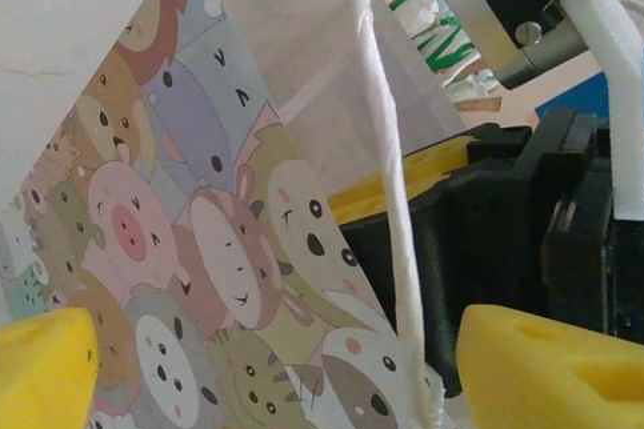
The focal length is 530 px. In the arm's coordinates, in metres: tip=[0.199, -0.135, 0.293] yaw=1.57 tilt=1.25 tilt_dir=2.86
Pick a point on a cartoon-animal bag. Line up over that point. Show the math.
Cartoon-animal bag: at (168, 215)
Where the gripper would land: below the picture
Gap right in the picture ≈ 0.016 m
Gap up in the picture ≈ 0.071 m
Picture right, in the arm's axes = (cos(yaw), sin(yaw)) = (cos(1.57), sin(1.57)) = (0.001, 1.000)
Picture up, in the arm's axes = (-sin(yaw), cos(yaw)) = (-1.000, 0.001)
Move = gap right · picture right + gap up · picture up = 0.016 · (0.001, 1.000) + 0.071 · (-1.000, 0.001) = (-0.071, 0.016) m
New position = tip + move = (0.199, -0.135) + (-0.071, 0.016) = (0.128, -0.119) m
Length of the move = √((-0.071)² + 0.016²) = 0.073 m
Lined up before the move (within 0.02 m)? 0.073 ≥ 0.02, so no
